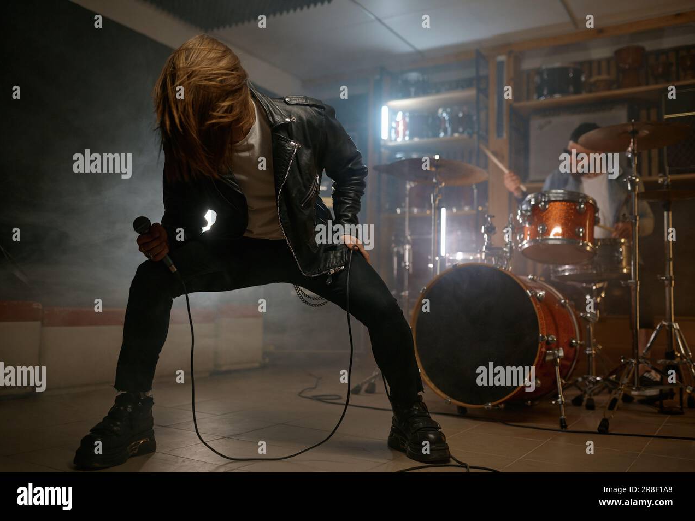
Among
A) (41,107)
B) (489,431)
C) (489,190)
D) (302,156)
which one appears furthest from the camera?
(489,190)

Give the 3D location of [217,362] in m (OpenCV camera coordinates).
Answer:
(-0.87, 0.68, 3.75)

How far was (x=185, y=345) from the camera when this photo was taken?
3452mm

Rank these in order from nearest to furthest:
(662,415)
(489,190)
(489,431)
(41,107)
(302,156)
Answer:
(302,156) → (489,431) → (662,415) → (41,107) → (489,190)

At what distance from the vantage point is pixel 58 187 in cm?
310

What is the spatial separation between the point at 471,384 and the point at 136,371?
4.53 ft

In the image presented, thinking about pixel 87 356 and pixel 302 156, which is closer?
pixel 302 156

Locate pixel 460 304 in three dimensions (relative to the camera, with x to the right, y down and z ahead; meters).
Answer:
(0.49, 0.19, 2.42)

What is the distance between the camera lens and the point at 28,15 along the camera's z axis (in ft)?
9.64

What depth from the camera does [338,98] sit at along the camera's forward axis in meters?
5.69

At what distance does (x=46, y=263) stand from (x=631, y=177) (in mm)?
3069

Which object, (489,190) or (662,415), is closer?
(662,415)

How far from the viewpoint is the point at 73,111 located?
3.22m

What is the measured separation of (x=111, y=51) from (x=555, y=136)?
131 inches

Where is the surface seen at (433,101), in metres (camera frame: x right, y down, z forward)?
(0.76, -1.41, 4.97)

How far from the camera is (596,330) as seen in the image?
158 inches

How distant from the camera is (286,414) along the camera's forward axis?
2339 mm

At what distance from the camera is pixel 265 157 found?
169 cm

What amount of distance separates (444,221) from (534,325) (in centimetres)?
124

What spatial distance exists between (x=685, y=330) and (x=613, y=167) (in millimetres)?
1117

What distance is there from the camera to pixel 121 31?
11.7 feet

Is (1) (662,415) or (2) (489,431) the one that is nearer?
(2) (489,431)

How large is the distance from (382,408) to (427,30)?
3.40m
